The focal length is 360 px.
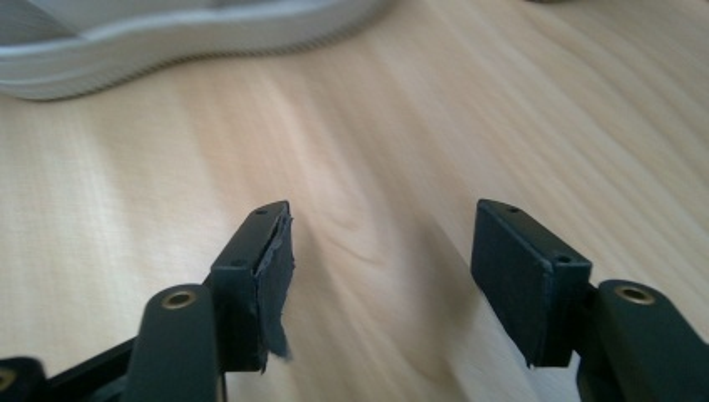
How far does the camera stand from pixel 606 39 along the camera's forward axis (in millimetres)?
153

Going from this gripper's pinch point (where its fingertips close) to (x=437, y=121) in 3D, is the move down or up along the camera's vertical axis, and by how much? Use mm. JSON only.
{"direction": "up", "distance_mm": 35}

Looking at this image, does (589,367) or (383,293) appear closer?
(589,367)

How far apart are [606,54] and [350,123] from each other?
0.112 meters

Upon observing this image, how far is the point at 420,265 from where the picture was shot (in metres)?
0.110

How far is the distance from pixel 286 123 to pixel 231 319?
8.0cm

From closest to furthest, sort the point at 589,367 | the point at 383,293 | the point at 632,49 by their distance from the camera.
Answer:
the point at 589,367 → the point at 383,293 → the point at 632,49

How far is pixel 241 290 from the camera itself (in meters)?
0.065

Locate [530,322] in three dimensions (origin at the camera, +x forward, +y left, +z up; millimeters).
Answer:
(70, -34, -23)

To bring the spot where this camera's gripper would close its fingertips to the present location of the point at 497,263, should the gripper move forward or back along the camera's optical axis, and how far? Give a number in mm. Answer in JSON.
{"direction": "back", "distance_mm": 32}

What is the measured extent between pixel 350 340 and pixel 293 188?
50 millimetres

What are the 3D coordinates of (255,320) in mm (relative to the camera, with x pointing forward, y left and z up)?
(66, 18, -22)

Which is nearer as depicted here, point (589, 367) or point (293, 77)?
point (589, 367)

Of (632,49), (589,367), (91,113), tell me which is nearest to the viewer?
(589,367)

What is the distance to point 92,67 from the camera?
0.415 feet

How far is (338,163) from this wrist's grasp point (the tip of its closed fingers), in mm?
26

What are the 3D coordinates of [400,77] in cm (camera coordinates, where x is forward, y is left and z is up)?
(14.0, -1.8, 4.7)

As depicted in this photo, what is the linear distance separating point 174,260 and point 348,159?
0.063m

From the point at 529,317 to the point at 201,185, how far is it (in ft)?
0.330

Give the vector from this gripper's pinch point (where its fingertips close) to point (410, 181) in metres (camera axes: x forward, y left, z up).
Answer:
(0.009, -0.010, 0.013)

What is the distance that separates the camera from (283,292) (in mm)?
83

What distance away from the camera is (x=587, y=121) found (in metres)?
0.135

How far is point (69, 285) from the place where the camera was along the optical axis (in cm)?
10.4

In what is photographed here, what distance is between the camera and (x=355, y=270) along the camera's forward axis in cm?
10.9

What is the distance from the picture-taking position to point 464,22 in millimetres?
154

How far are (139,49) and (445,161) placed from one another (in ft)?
0.379
